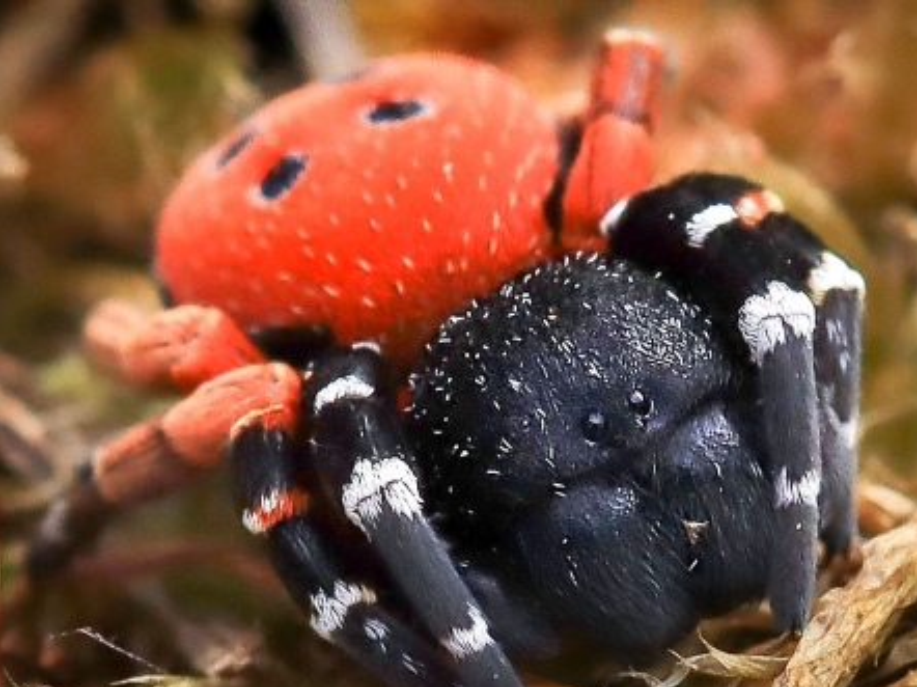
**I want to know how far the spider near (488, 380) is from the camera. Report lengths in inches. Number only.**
1.0

